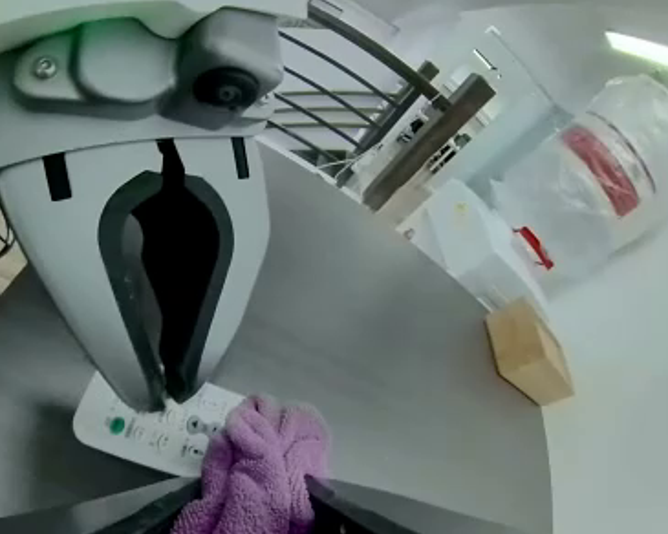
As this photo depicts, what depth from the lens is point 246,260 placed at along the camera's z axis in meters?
0.115

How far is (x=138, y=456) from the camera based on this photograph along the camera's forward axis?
0.284 feet

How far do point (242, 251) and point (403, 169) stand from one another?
209.1 centimetres

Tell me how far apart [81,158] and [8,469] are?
0.141m

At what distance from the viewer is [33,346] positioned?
0.085m

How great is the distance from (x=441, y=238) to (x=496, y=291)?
0.157m

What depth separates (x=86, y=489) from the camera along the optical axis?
0.207ft

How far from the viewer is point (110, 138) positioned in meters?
0.063

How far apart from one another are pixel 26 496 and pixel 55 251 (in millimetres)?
119

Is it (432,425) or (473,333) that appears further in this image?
(473,333)

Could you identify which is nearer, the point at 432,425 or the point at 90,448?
the point at 90,448

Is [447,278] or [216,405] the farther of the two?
[447,278]

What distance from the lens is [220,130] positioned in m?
0.094

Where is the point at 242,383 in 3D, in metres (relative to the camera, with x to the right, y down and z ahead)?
(-0.054, 0.071, 0.151)

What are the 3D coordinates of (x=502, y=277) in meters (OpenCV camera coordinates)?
(0.321, 0.006, 0.523)

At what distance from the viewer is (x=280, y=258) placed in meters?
0.249

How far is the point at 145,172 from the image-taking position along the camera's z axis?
0.075 meters
